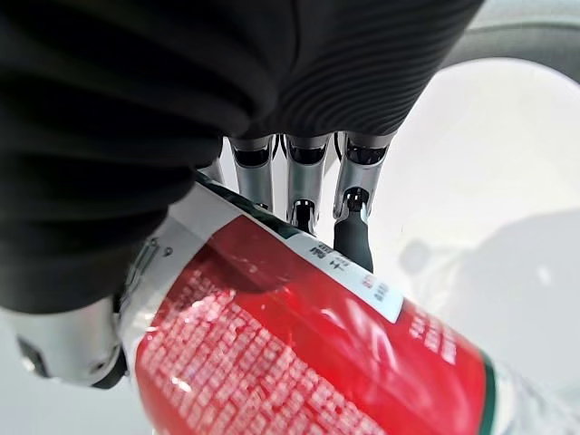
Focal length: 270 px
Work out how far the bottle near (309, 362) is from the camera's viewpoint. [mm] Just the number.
64

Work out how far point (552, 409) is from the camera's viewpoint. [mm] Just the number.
59

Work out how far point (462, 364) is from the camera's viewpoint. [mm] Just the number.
63

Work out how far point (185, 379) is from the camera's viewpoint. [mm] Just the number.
70

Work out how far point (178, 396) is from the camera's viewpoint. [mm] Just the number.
69

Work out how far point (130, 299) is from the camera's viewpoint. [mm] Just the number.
78

